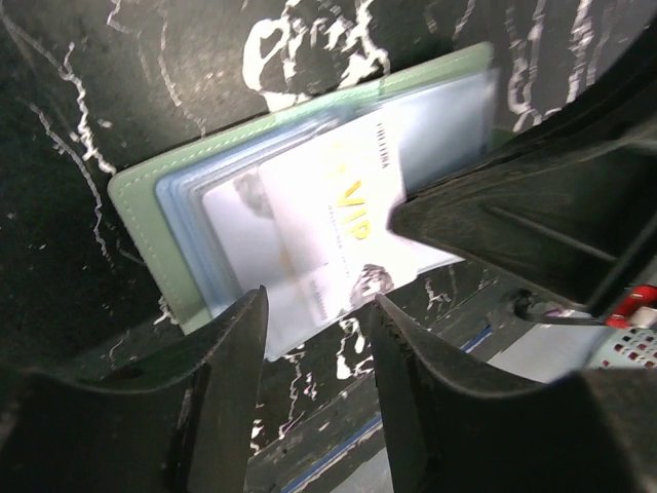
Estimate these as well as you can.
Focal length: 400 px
Is the card holder seen at <139, 211> or is the white credit card seen at <329, 221> the farther one from the camera? Answer in a sentence.
Between the card holder seen at <139, 211> and the white credit card seen at <329, 221>, the more distant from the lens is the white credit card.
Straight-line distance, the card holder seen at <139, 211> to the white credit card seen at <329, 221>? Answer in a sentence.
The actual distance between the card holder seen at <139, 211> and the white credit card seen at <329, 221> is close to 6.6 cm.
Camera-to-pixel <627, 168> range? Answer in a sentence.
The picture puts pixel <627, 168> at a depth of 13.2 cm.
what depth is pixel <486, 43> at
Answer in a sentence.
In this image, the depth of pixel <486, 43> is roughly 17.9 cm.
What's farther from the viewpoint: pixel <128, 17> or pixel <248, 291>? Answer in a sentence.
Between pixel <128, 17> and pixel <248, 291>, the object deeper in the scene is pixel <248, 291>.
